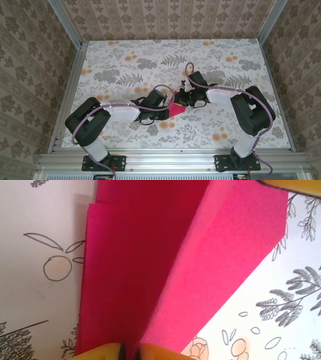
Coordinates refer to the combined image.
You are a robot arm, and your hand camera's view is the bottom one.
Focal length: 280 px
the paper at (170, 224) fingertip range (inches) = 2
